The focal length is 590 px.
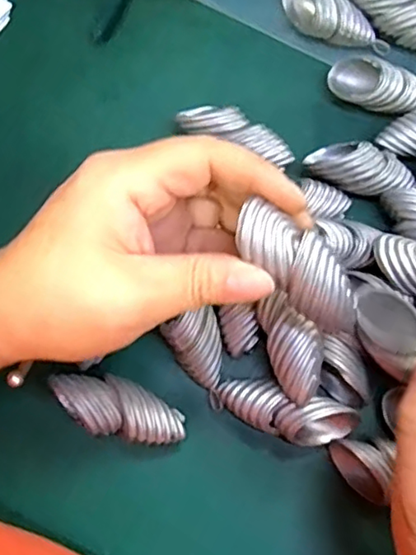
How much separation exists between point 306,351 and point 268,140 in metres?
0.12

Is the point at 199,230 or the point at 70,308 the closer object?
the point at 70,308

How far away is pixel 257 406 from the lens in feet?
0.91

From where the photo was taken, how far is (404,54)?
0.34 metres

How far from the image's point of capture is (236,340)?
0.29m

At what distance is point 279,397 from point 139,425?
6.5 centimetres

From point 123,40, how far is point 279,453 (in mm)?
249

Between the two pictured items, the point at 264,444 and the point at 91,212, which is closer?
the point at 91,212

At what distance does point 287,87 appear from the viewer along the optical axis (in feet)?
1.12

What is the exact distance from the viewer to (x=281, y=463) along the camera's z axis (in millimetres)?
292

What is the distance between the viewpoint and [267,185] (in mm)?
214

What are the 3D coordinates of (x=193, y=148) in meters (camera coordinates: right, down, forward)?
(-0.005, -0.046, 0.205)

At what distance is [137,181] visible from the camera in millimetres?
202

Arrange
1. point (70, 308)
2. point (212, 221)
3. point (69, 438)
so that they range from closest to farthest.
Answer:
point (70, 308), point (212, 221), point (69, 438)

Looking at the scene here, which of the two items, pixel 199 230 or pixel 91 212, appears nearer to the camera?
pixel 91 212

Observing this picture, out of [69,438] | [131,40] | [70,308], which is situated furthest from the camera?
[131,40]

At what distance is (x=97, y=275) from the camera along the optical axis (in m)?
0.20

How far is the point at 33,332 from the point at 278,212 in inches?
3.82

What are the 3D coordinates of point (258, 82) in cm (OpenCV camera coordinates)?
(3.0, -11.4, 34.1)

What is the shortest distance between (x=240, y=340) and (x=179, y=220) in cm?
7.9

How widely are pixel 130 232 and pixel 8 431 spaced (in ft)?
0.47

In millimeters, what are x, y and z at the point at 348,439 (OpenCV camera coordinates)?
(66, 76, 281)

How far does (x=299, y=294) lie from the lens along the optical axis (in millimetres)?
220
